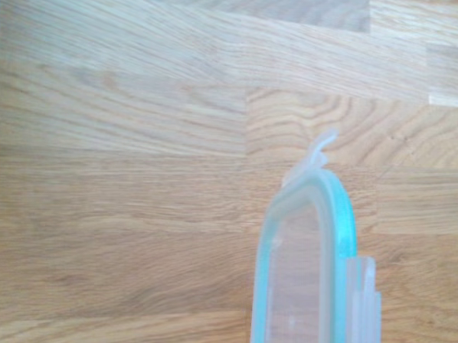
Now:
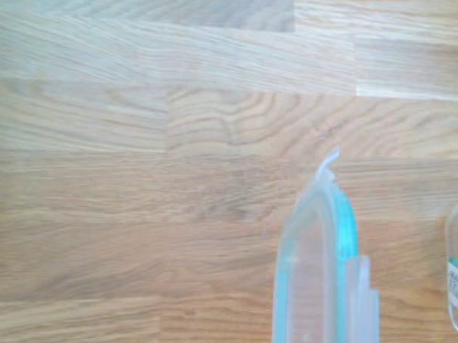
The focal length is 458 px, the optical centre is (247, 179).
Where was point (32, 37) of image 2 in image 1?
[104, 23]
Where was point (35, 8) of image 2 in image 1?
out of view
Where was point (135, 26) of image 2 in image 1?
[212, 17]
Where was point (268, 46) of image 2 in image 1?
[345, 46]
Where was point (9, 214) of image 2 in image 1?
[85, 223]
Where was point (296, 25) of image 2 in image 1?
[372, 25]
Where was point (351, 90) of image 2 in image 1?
[424, 98]
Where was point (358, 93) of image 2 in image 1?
[430, 101]
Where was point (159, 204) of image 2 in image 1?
[240, 213]
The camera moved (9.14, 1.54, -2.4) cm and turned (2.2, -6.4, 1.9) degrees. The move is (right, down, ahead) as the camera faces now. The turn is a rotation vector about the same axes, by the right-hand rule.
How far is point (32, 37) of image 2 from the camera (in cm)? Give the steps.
In image 1: (104, 23)
Lens distortion: small
With the camera's turn undone = (104, 23) rotated by (-2.2, 6.4, -1.9) degrees = (155, 50)
Shift in x = 155 − 32 = 123 px
Pixels from centre = 155 − 247 = -92 px
Depth = (focal length × move right − pixels from centre × move ahead) / shift = (458 × 9.14 − (-92) × (-2.4)) / 123 = (4186.12 − 220.8) / 123 = 3965.32 / 123 = 32.2 cm
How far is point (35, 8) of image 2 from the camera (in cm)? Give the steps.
In image 1: out of view, so can't triangulate
Depth by eye ≈ 32.9 cm
